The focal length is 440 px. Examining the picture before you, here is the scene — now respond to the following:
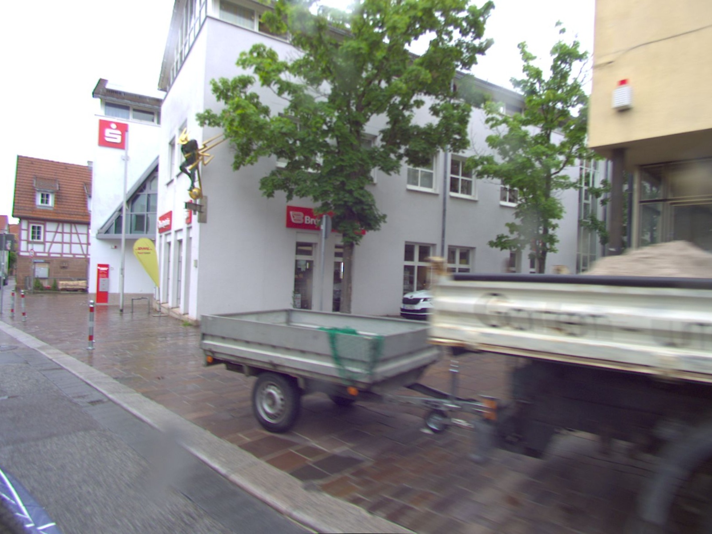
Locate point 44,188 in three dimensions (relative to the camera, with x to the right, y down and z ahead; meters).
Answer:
(-24.30, -5.99, 34.97)

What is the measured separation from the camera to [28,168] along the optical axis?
3673 cm

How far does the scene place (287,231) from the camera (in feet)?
44.6

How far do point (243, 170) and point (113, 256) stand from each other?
12129 mm

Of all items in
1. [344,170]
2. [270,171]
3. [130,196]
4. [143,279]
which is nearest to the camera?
[344,170]

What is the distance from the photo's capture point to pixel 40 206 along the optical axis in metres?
35.0

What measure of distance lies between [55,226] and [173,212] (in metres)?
26.2

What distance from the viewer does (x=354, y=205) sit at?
37.0ft

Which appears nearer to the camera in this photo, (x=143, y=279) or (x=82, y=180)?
(x=143, y=279)

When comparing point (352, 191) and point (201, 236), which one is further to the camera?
point (201, 236)

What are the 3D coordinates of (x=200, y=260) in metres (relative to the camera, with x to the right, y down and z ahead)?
(-4.26, -0.15, 12.28)

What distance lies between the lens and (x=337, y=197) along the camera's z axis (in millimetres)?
11764

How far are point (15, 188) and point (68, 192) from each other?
3432 millimetres

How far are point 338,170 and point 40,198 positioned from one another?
34496 millimetres

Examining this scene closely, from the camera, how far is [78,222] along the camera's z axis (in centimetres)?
3609

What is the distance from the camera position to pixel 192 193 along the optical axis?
1319 cm

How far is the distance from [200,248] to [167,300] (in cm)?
630

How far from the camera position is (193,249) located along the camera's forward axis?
42.0 ft

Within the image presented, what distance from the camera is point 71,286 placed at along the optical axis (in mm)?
31230

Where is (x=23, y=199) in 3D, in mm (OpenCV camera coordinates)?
(-25618, -5053, 34645)

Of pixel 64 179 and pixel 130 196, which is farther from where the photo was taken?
pixel 64 179

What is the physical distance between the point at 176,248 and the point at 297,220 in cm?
493

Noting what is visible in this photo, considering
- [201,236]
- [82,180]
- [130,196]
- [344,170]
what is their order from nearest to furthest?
[344,170] < [201,236] < [130,196] < [82,180]
